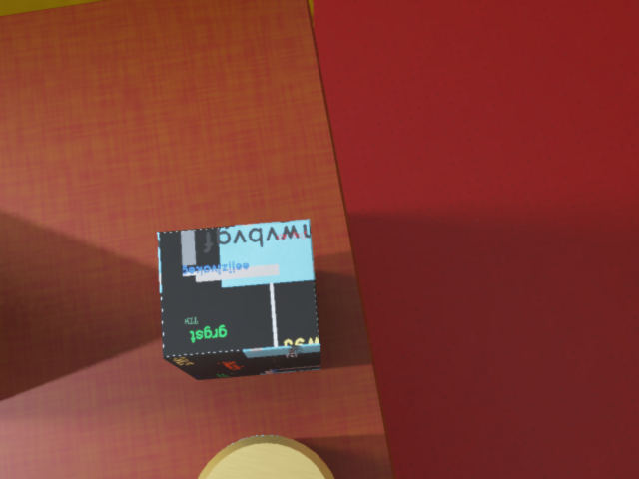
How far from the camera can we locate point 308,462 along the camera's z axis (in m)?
0.421

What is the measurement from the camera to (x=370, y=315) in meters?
1.337

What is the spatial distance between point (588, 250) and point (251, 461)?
3.431ft

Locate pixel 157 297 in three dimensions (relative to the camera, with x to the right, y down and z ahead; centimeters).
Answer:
(-10.2, 3.7, 55.3)

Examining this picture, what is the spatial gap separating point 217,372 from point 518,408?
890 millimetres

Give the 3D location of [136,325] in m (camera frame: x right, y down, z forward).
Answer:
(-0.115, 0.054, 0.548)

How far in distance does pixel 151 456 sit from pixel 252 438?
0.128 m

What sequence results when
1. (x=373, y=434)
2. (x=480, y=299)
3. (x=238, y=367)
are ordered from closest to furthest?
(x=238, y=367), (x=373, y=434), (x=480, y=299)

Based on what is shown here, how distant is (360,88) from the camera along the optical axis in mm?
1429

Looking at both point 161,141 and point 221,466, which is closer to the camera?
point 221,466

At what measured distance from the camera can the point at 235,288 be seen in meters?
0.430

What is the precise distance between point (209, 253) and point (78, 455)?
7.11 inches

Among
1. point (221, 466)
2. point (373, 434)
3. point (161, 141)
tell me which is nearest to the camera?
point (221, 466)

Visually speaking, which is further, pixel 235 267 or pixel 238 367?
pixel 238 367

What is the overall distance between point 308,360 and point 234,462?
83 mm

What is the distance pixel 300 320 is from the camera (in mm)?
426

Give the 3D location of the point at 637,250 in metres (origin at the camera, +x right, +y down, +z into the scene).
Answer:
(0.494, 0.018, 1.360)

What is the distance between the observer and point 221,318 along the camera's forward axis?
1.398 ft

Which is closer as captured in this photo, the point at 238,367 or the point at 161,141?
the point at 238,367

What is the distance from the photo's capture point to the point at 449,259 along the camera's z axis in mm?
1358

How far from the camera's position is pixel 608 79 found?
143.0 cm

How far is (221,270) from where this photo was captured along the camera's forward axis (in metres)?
0.432
